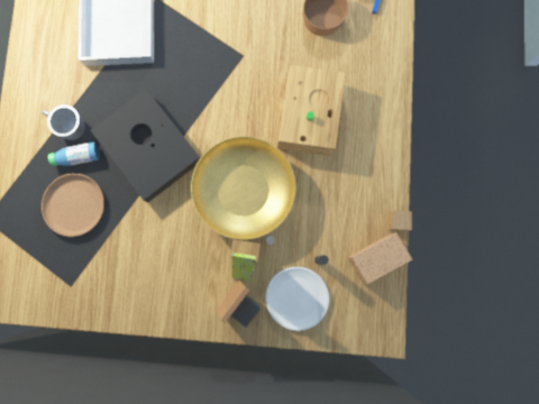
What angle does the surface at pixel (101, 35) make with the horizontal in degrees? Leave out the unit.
0
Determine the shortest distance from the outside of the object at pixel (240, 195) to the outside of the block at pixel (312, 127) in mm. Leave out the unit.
13
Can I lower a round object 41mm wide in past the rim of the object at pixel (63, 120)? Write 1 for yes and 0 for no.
1
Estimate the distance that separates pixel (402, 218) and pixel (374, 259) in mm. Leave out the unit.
115
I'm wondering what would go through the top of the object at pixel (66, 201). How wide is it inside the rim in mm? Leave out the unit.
145
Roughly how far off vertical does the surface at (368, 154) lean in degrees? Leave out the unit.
90
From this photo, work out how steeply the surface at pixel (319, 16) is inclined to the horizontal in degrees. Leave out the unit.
0
